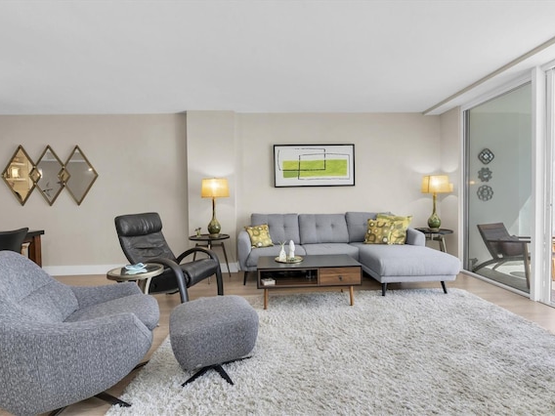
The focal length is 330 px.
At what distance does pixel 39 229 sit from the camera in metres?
5.22

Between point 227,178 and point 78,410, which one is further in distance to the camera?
point 227,178

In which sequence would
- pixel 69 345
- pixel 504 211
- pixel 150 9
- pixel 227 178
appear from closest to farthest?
pixel 69 345 < pixel 150 9 < pixel 504 211 < pixel 227 178

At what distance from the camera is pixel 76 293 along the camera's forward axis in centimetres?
250

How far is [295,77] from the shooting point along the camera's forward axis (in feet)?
12.3

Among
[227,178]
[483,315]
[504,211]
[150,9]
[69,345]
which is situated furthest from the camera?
[227,178]

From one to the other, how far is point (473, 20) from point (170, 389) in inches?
134

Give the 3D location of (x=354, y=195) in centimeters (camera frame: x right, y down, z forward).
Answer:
(125, -20, 538)

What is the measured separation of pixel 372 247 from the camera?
4295mm

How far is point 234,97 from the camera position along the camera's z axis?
14.6 feet

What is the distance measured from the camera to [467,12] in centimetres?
244

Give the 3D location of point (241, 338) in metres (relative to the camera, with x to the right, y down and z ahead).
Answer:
(-0.23, 0.85, 2.18)

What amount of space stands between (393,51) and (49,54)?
3.19 m

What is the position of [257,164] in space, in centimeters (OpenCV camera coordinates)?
(-32, -70, 533)

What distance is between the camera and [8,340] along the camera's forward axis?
157 cm

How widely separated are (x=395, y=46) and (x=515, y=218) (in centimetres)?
245

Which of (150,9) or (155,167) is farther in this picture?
(155,167)

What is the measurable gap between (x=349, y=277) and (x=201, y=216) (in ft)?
8.68

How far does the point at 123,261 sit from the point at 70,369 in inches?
153

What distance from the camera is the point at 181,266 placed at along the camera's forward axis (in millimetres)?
3353

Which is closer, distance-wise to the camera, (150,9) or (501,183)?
(150,9)

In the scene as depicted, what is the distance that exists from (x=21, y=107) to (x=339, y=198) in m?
4.86

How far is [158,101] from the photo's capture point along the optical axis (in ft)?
15.0
